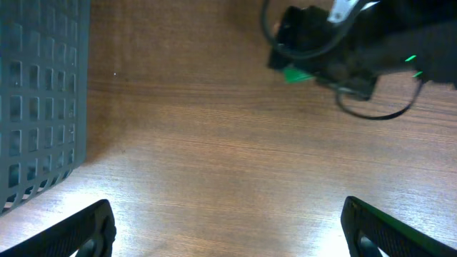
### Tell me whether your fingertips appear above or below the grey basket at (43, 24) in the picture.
In the picture, the fingertips are below the grey basket at (43, 24).

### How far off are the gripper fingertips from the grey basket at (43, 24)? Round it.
About 32cm straight-line.

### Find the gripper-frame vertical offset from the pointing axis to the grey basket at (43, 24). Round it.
Move the gripper 6cm up.

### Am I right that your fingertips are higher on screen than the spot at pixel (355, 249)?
Yes.

